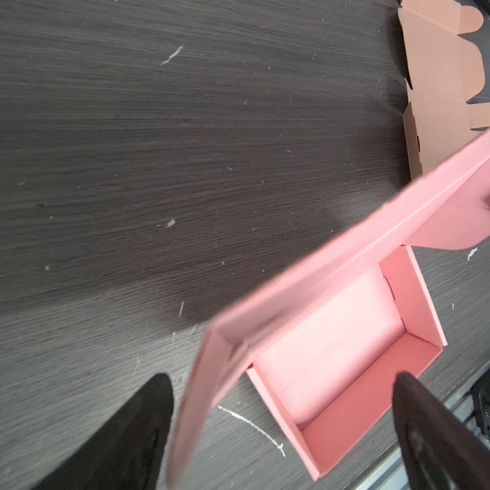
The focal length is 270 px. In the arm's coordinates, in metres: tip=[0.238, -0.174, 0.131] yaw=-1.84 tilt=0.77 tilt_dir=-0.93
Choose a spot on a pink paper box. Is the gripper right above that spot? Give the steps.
Pink paper box: pixel (339, 324)
Where the gripper would land: (191, 327)
Error right in the image ≈ 0.136 m
Error up in the image ≈ -0.009 m
Image right, in the arm's axes = (cos(yaw), sin(yaw)) = (cos(-1.84), sin(-1.84)) = (-0.266, -0.964)
Image up, in the arm's axes = (-sin(yaw), cos(yaw)) = (0.964, -0.266)
Move = error right * image right + error up * image up = 0.136 * (-0.266, -0.964) + (-0.009) * (0.964, -0.266) = (-0.045, -0.129) m
Goal = tip + move = (0.238, -0.174) + (-0.045, -0.129) = (0.193, -0.303) m
Distance to move = sqrt((-0.045)^2 + (-0.129)^2) = 0.137 m
Lined up (within 0.02 m)? 0.137 >= 0.02, so no
